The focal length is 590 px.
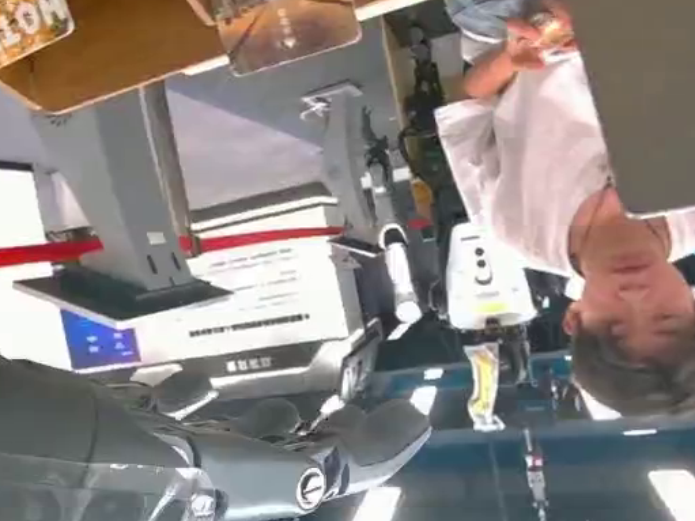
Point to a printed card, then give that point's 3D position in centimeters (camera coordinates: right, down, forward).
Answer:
[3,17], at (-12.8, -9.1, 20.7)

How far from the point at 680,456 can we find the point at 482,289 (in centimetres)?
290.3

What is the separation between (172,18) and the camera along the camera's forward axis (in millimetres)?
242

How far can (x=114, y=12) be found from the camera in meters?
0.247

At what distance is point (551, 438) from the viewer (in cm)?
428.5

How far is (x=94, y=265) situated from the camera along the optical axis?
1.331m

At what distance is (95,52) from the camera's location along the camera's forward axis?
0.251m

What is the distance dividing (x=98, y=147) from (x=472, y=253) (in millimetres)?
1245

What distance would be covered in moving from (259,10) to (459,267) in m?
1.873

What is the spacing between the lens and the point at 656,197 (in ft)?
0.950

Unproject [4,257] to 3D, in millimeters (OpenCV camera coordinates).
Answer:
(-789, -7, 1276)

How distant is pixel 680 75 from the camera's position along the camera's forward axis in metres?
0.306

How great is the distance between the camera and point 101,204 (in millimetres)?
1316

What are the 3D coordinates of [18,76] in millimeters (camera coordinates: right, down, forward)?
(-149, -84, 253)
